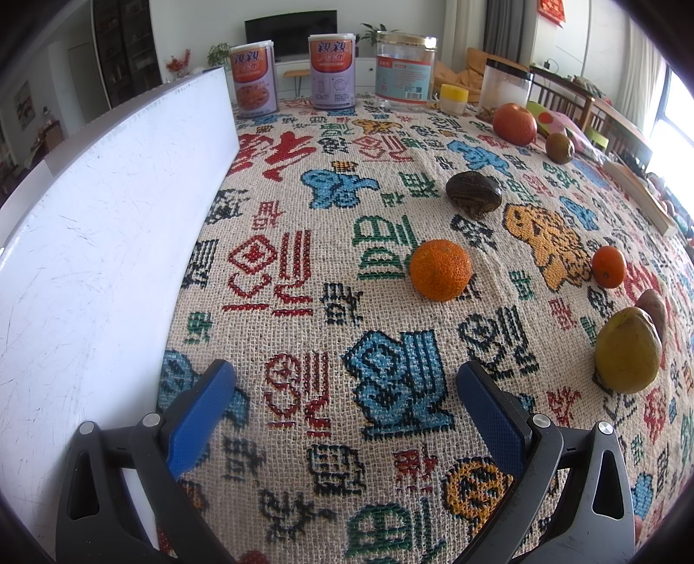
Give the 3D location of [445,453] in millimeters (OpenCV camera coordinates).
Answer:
(42, 69, 90)

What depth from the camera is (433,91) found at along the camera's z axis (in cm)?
31.4

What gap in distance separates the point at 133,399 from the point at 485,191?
0.235 meters

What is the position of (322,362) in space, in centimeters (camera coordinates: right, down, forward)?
(-1.0, 3.3, 11.7)

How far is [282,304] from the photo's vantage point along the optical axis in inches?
5.31

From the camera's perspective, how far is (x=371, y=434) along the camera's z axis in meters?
0.097

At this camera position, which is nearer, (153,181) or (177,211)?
(153,181)

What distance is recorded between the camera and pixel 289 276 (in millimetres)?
146

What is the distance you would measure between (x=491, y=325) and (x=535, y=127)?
0.340 meters

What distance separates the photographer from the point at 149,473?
4.1 centimetres

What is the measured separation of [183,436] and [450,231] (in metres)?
0.180

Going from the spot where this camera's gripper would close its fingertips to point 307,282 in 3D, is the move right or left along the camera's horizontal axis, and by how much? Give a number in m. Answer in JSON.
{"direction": "left", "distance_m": 0.019}

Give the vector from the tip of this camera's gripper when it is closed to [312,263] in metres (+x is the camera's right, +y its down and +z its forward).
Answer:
(-0.018, -0.048, 0.020)

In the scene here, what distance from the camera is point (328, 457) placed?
9.1cm

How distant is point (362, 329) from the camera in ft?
0.414

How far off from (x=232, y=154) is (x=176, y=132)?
114 mm

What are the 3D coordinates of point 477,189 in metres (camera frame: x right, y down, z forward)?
(0.092, -0.068, 0.160)

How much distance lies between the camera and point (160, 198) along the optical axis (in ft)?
0.385

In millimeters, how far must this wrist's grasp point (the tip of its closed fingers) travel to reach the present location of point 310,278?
46

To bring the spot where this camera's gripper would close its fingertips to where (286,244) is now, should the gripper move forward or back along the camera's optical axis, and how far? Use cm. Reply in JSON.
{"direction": "forward", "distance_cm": 3.0}

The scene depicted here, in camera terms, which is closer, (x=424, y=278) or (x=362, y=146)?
(x=424, y=278)

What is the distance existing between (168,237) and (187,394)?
9.5 cm

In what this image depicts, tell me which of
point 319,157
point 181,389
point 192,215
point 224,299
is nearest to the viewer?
point 181,389

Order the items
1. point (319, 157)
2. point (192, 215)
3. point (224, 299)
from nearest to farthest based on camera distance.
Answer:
1. point (224, 299)
2. point (192, 215)
3. point (319, 157)

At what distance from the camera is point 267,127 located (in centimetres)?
28.7

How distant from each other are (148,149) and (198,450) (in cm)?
14.1

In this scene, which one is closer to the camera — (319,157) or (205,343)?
(205,343)
